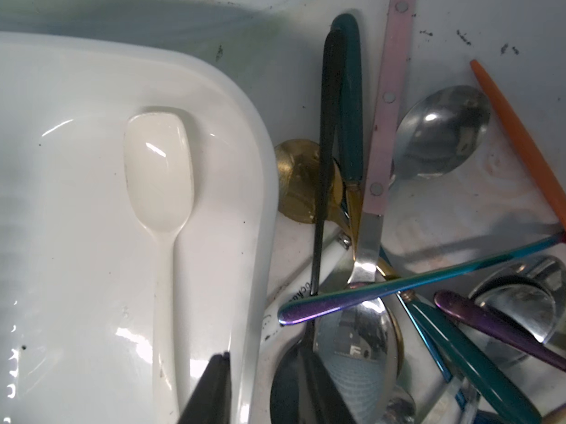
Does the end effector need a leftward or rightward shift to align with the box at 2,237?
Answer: That's left.
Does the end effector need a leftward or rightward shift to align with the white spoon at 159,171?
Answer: That's left.
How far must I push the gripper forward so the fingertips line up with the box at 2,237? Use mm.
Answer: 86 mm from the fingertips.
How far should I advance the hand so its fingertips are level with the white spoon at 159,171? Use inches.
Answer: 3.8 in along the approach axis.
